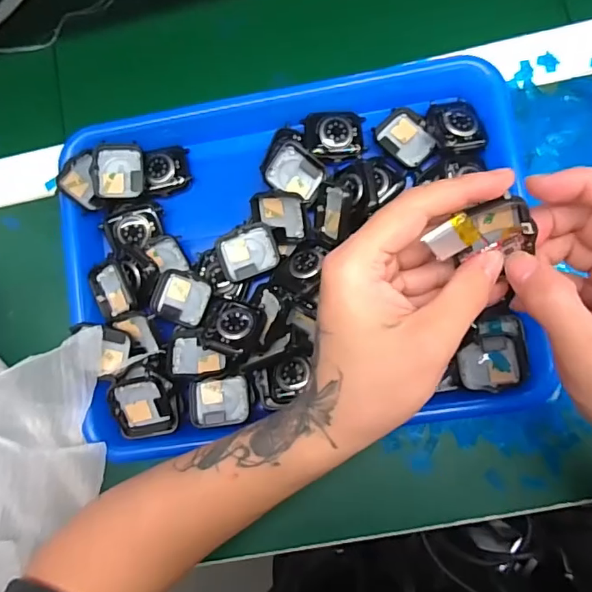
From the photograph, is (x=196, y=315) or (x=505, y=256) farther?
(x=196, y=315)

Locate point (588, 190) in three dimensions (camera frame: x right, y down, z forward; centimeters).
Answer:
(13.1, -4.7, 21.6)

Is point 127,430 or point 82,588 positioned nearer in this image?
point 82,588

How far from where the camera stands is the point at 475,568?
0.38m

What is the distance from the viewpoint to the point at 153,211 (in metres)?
0.36

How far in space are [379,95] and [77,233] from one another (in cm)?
25.1

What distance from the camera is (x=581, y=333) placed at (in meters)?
0.21

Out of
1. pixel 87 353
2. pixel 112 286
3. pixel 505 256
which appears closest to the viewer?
pixel 505 256

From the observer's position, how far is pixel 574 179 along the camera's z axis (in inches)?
8.52

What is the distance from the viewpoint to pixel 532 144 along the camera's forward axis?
352 millimetres

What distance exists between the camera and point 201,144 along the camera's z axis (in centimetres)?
38.3

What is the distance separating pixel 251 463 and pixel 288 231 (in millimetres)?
177

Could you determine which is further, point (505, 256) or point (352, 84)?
point (352, 84)

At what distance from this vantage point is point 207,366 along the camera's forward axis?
1.114 feet

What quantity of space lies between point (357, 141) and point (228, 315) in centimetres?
16.3

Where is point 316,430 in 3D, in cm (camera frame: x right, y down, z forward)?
(1.0, 6.3, 22.5)

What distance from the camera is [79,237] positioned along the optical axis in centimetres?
36.0

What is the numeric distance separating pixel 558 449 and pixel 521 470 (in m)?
0.03

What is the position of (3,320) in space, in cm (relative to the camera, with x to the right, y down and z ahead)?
(-23.5, 2.0, 38.8)

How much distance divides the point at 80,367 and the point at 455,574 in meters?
0.33

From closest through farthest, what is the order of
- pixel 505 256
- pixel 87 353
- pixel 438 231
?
pixel 438 231 < pixel 505 256 < pixel 87 353

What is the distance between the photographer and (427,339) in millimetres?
210

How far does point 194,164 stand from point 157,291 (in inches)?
4.17
